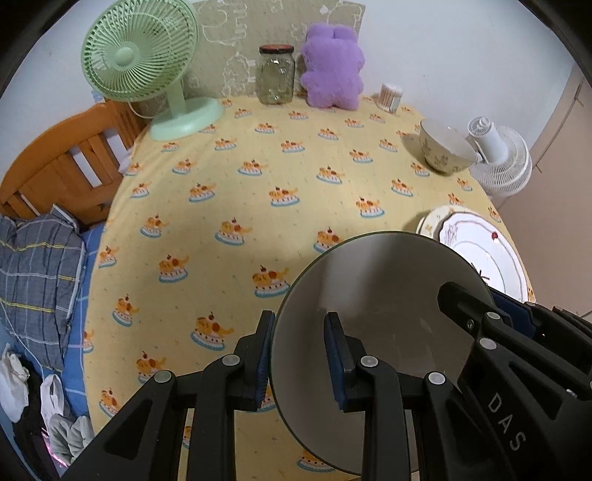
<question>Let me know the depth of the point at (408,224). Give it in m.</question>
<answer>0.28 metres</answer>
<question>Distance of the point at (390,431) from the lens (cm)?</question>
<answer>4 centimetres</answer>
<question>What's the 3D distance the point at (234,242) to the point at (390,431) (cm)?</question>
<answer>24 centimetres</answer>
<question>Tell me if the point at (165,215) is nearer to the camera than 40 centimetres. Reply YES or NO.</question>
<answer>YES</answer>
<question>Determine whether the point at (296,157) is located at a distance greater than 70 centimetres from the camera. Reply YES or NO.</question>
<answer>NO</answer>
